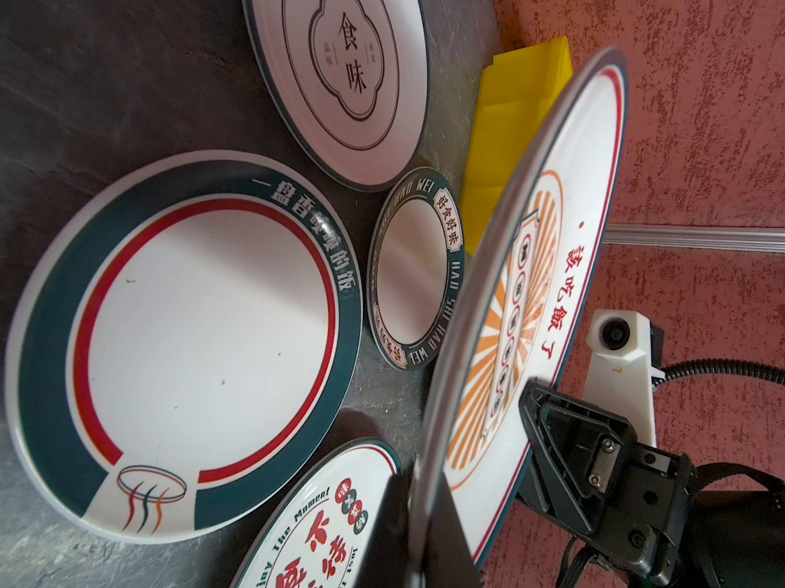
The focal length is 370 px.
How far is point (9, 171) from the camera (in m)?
0.126
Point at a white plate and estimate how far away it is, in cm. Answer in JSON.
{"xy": [186, 335], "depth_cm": 17.9}
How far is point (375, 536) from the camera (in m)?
0.072
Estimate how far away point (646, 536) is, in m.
0.183
